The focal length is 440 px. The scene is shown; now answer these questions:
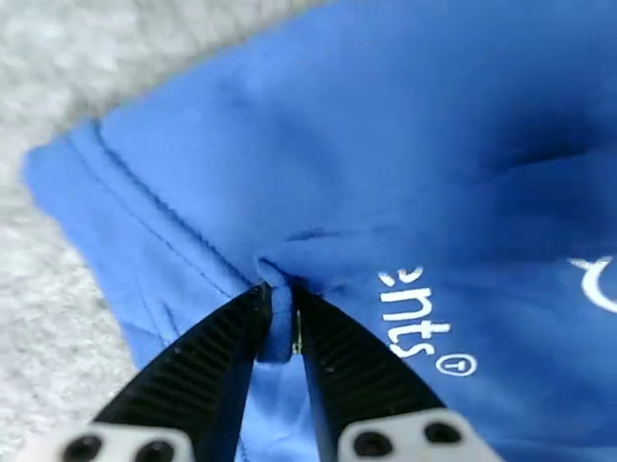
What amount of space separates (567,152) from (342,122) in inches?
2.07

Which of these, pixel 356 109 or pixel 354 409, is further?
pixel 356 109

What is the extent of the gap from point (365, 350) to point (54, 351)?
110mm

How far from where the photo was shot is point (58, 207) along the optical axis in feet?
0.387

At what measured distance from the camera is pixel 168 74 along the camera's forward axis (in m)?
0.105

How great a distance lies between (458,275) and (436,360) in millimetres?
30

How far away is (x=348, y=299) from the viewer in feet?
0.411

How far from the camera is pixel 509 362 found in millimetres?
130

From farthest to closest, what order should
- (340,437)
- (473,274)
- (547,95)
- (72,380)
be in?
(72,380) > (473,274) > (547,95) > (340,437)

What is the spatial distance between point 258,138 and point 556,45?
0.067m

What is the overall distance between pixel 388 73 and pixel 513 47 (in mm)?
26

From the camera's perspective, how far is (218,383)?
0.294ft

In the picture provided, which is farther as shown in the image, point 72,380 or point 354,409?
point 72,380

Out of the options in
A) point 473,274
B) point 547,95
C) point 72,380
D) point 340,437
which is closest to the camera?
point 340,437

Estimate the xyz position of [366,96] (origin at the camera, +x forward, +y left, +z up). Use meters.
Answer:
(0.100, -0.016, 0.029)

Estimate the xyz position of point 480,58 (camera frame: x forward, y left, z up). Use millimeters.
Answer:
(94, -39, 36)

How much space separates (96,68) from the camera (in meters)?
0.104

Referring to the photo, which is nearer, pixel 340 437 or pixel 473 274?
pixel 340 437

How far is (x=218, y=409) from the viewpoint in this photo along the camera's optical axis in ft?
0.274

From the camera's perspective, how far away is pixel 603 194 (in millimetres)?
104

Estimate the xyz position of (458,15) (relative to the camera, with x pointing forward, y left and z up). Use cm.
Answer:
(9.0, -3.3, 4.3)

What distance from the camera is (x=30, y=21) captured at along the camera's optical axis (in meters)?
0.099
